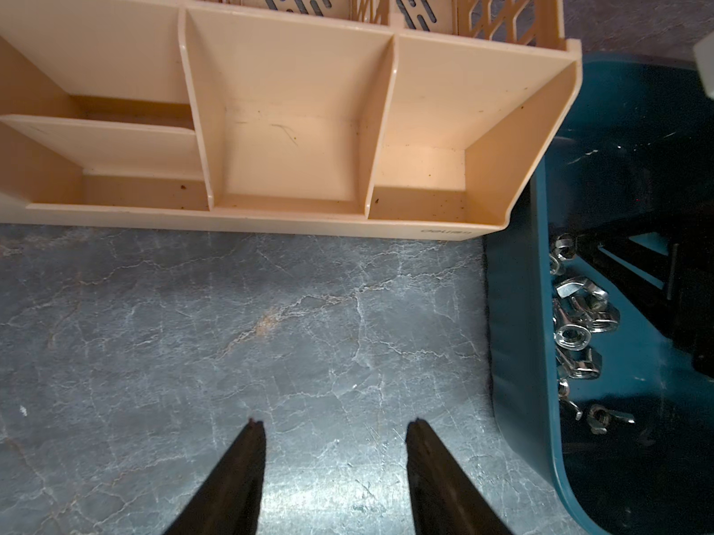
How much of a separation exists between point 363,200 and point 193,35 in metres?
0.099

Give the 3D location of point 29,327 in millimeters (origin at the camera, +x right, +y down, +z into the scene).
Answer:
(-194, 33, 164)

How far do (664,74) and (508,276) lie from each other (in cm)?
14.6

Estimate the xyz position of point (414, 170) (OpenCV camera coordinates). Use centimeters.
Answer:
(3.9, -6.3, 21.3)

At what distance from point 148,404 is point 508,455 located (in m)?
0.241

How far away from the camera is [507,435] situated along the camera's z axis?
202mm

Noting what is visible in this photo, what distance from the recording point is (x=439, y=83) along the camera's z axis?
0.489ft

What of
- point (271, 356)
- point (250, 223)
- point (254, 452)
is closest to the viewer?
point (254, 452)

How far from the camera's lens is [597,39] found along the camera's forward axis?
271 mm

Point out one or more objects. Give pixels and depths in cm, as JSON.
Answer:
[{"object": "beige slotted plastic file organiser", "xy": [290, 217], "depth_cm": 15.5}]

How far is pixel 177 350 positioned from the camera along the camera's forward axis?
0.181 m

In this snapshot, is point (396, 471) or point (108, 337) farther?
point (396, 471)

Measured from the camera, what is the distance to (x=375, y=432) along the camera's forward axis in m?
0.203

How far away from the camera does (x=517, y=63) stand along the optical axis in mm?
139

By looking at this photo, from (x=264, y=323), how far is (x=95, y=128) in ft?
0.417

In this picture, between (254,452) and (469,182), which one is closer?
(254,452)

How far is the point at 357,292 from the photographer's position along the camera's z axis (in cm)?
20.8

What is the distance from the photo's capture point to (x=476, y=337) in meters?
0.222
